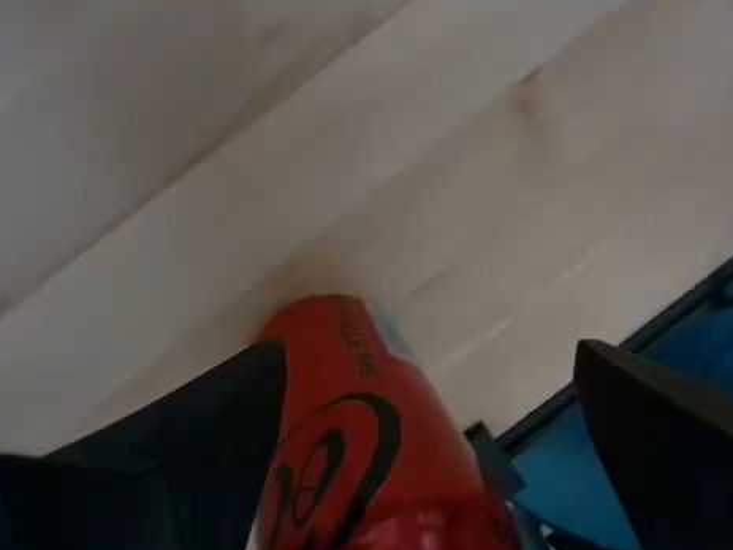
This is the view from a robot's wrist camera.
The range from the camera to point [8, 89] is 0.163m.
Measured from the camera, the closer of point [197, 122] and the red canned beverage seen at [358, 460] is the red canned beverage seen at [358, 460].
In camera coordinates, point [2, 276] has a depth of 0.187m.
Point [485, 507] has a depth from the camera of 0.121m.
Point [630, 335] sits 0.281m from the camera.
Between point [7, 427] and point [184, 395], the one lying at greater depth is point [7, 427].
